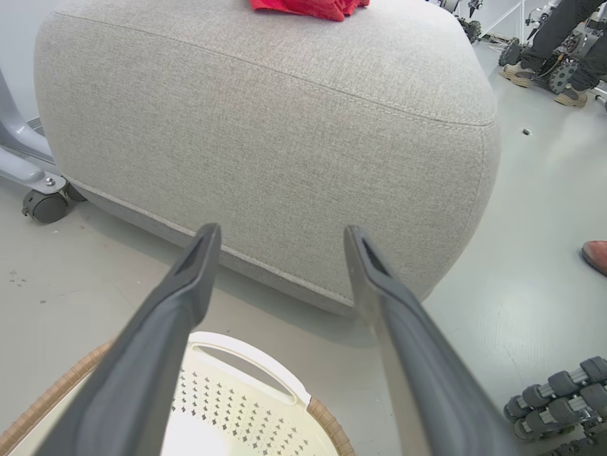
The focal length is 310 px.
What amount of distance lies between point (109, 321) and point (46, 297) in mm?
99

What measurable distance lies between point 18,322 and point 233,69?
417mm

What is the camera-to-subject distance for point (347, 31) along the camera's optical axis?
30.7 centimetres

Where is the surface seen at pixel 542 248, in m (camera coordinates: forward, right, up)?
(0.751, 0.547, -0.047)

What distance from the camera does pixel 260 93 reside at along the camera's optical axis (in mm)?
269

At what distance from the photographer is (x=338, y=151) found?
0.270 metres

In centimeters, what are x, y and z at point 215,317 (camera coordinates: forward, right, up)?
(43.7, -12.4, -12.8)

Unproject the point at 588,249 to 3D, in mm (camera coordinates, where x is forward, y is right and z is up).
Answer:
(742, 648, -48)

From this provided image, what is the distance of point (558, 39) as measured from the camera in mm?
1847

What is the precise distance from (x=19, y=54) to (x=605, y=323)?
47.41 inches

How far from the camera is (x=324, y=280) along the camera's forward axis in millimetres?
356

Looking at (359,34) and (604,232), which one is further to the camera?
(604,232)

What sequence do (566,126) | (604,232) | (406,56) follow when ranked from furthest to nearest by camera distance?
(566,126) → (604,232) → (406,56)

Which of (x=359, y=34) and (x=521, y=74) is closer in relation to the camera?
(x=359, y=34)

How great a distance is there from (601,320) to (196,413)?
747mm

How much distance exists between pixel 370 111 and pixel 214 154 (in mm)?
150

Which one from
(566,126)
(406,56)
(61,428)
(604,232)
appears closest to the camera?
(61,428)

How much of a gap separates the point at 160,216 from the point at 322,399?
12.19 inches

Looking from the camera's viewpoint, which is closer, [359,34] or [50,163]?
[359,34]

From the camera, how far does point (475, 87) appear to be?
11.85 inches

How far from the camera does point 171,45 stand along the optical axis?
27.9 cm

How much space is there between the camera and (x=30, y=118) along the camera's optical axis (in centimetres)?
54.7

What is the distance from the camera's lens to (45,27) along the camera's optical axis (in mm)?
310
